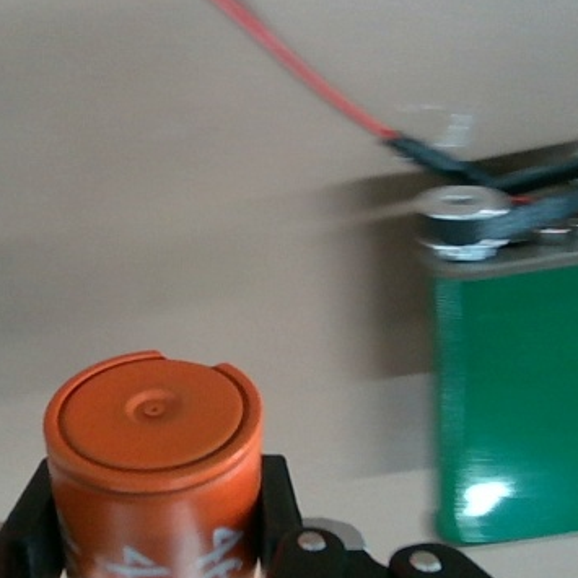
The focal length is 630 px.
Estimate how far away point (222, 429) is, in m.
0.127
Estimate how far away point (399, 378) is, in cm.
34.0
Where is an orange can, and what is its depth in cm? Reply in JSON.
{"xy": [153, 435], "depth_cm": 12.6}
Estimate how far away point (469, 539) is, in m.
0.297
